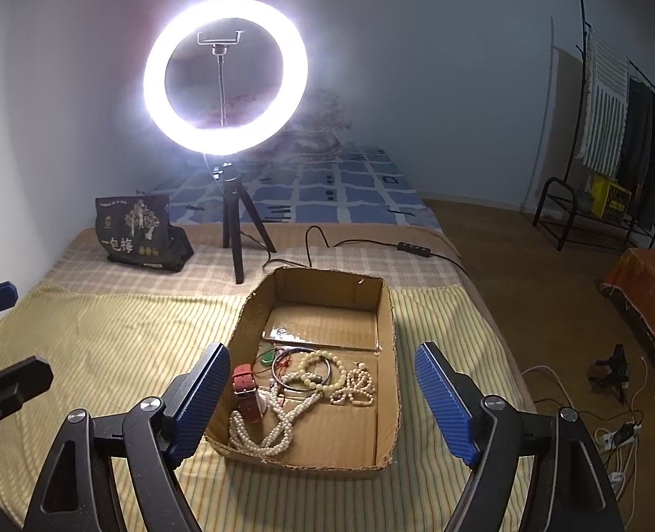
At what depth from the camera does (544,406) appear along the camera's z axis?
563 millimetres

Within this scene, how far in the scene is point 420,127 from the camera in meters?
1.504

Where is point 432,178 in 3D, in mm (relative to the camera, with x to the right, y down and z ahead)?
(676, -564, 1686)

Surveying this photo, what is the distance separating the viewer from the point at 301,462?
0.764ft

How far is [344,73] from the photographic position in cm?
133.6

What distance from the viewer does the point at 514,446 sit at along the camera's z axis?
0.053 m

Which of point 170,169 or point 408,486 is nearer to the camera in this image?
point 408,486

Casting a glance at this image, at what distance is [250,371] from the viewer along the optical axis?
0.259 m

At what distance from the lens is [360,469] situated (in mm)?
183

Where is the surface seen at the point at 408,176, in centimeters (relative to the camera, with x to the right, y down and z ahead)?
(51.3, -56.1, 168.5)

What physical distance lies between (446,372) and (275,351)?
287 millimetres

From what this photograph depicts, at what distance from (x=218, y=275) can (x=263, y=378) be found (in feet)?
0.782

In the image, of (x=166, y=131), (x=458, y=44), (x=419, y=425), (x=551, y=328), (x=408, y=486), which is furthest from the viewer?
(x=458, y=44)

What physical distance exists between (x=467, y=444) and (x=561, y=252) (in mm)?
1847

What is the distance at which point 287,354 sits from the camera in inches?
13.74

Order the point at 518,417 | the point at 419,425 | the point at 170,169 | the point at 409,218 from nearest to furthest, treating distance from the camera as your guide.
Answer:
the point at 518,417 < the point at 419,425 < the point at 409,218 < the point at 170,169

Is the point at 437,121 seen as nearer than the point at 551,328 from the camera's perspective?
No

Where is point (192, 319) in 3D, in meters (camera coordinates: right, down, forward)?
(-0.202, 0.081, 0.389)

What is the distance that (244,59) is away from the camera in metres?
0.323

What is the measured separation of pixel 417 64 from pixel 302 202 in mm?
1227

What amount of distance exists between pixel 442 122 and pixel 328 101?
85.5cm

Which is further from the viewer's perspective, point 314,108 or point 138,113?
point 314,108

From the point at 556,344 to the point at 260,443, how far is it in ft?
3.410
